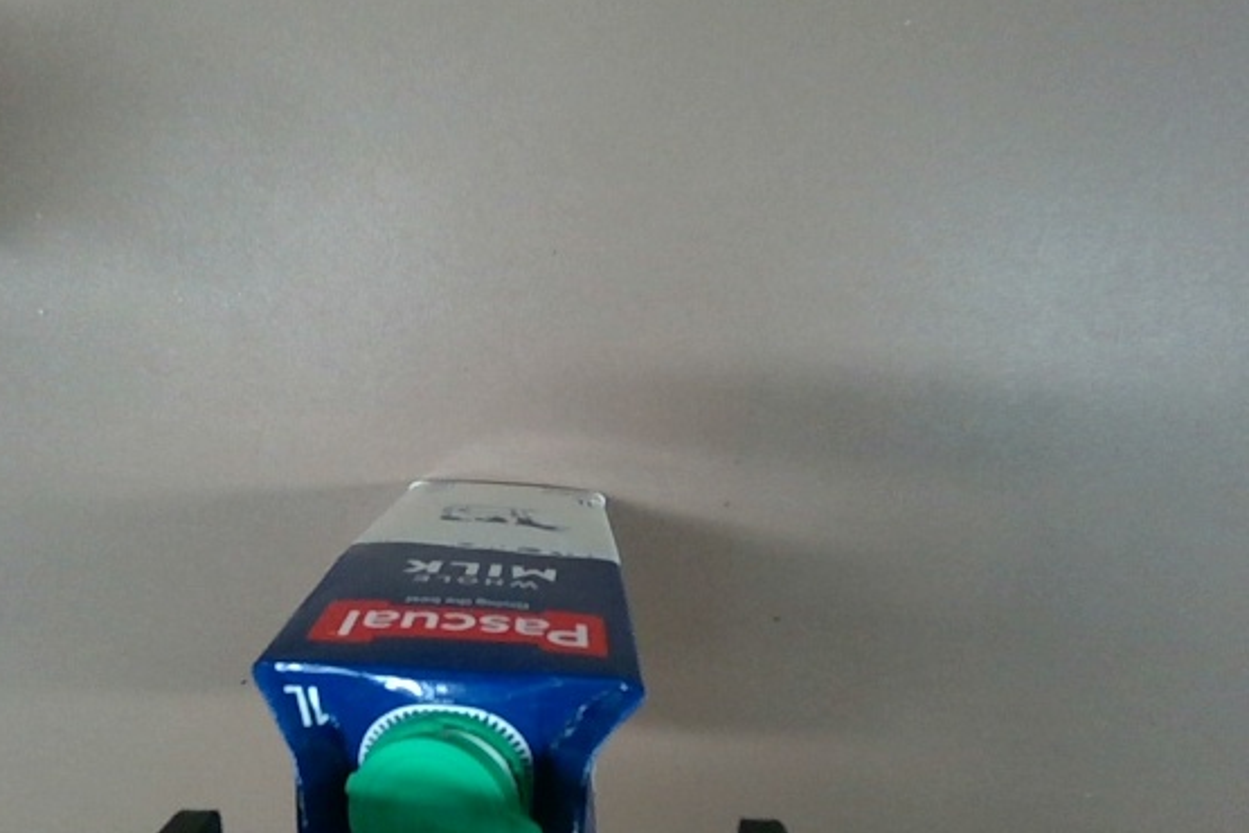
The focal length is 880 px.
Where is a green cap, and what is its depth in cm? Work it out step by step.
Pixel: (442, 791)
Endpoints: (349, 814), (527, 814)
Size in the image = 527 - 349 = 178 px
Actual size ≈ 3.1 cm
Depth = focal length × actual size / size in the image = 880 × 3.1 / 178 = 15.3 cm
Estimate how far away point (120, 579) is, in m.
0.35
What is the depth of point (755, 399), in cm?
33.0
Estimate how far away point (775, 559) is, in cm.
34.5
